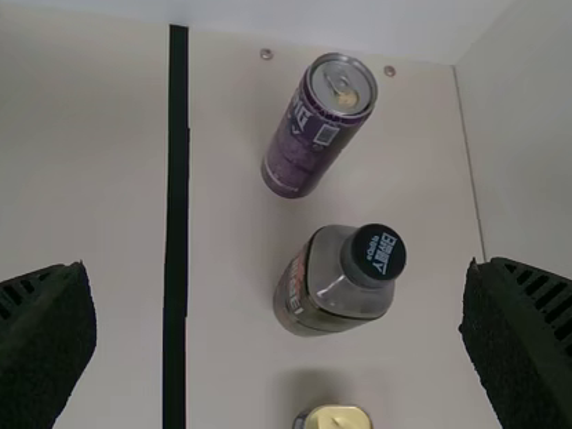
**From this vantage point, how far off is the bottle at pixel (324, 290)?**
14.3 in

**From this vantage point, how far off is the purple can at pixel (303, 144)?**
16.8 in

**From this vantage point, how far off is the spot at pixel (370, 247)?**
13.4 in

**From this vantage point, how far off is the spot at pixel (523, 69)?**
20.4 in

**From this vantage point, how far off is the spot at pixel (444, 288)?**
20.9 in

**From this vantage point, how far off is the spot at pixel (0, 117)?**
18.9 in

